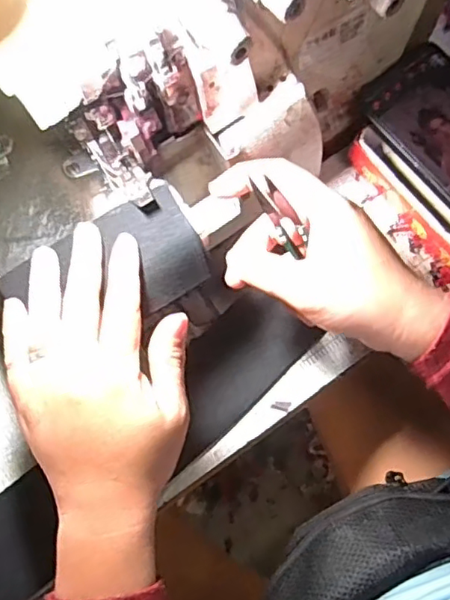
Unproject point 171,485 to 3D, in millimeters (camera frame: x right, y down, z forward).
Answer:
(-38, 132, 397)

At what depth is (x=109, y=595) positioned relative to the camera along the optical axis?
0.28 meters

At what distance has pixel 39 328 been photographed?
0.32m

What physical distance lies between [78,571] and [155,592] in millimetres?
41

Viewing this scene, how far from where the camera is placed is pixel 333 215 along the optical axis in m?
0.30

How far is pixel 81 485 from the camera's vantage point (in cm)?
29.3

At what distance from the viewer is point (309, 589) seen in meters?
0.39

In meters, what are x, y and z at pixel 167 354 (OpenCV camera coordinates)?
(-0.031, 0.031, 0.316)

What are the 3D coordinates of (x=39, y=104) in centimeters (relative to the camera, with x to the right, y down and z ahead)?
(-8.4, -8.8, 28.4)

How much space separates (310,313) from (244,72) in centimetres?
13.7

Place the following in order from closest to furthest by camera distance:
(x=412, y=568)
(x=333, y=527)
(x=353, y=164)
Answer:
(x=412, y=568)
(x=333, y=527)
(x=353, y=164)

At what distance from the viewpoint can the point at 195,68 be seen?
1.018ft

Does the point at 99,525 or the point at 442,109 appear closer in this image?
the point at 99,525

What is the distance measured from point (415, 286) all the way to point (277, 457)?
2.813ft

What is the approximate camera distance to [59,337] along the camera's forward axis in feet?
1.03

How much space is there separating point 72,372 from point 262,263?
119 millimetres

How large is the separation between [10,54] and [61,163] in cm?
9.5

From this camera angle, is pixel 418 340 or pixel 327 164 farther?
pixel 327 164

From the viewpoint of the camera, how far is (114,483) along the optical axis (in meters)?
0.29

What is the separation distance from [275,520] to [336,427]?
2.014 feet

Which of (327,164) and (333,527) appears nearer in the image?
(333,527)

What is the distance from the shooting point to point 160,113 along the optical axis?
0.33 meters

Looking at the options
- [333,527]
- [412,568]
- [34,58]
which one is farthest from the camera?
[333,527]
